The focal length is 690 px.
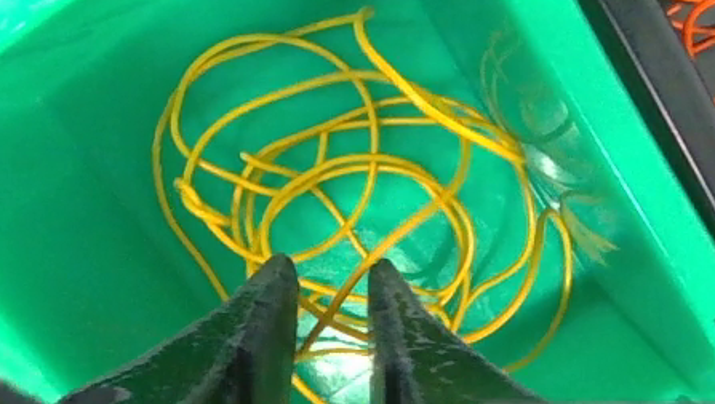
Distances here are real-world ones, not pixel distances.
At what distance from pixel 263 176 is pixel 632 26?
0.109 meters

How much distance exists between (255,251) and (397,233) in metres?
0.041

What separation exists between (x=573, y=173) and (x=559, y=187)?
21 mm

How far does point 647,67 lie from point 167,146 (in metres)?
0.124

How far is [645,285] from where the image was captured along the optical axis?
0.486 ft

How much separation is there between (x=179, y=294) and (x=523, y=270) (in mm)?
99

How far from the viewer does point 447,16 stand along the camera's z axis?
0.529 feet

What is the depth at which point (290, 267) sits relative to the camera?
0.441ft

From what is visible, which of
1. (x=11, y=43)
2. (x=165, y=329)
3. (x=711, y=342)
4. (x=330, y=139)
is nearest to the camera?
(x=11, y=43)

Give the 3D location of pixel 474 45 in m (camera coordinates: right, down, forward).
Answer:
(0.026, -0.035, 0.152)

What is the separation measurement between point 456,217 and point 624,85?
0.085 meters

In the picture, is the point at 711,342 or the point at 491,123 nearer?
the point at 711,342

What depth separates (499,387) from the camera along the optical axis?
3.18 inches

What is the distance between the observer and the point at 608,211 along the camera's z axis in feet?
0.447

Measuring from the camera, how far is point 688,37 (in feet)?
0.604

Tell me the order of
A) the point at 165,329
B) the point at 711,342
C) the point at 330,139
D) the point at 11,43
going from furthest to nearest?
the point at 330,139, the point at 165,329, the point at 711,342, the point at 11,43

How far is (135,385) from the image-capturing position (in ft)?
0.262

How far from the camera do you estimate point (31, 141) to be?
0.162m

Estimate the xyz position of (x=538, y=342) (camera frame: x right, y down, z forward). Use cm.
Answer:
(5.5, 4.3, 21.0)

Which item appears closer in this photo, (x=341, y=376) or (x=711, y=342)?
(x=711, y=342)

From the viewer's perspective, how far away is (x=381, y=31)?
184 millimetres

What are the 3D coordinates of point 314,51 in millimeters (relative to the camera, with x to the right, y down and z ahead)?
(-11, -40, 182)

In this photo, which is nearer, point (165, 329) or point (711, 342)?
point (711, 342)
